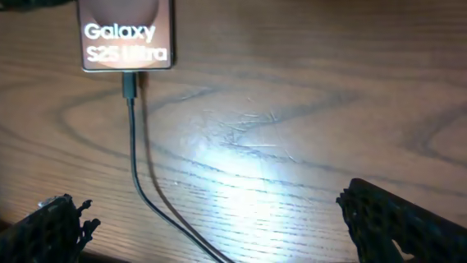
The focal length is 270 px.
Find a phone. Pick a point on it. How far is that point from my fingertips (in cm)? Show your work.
Where the fingertips would meet: at (201, 212), depth ≈ 9.5 cm
Phone: at (126, 11), depth ≈ 22.5 cm
Ahead = object depth − fingertip depth = 22.5 − 9.5 = 13.0 cm
Right of the fingertips ≈ -6.3 cm
Down from the fingertips ≈ -12.1 cm
Distance = √(ahead² + right² + down²) = √(13.0² + (-6.3)² + (-12.1)²) = 18.8 cm
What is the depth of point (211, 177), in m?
0.252
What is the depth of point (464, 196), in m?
0.195
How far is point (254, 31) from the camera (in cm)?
21.6
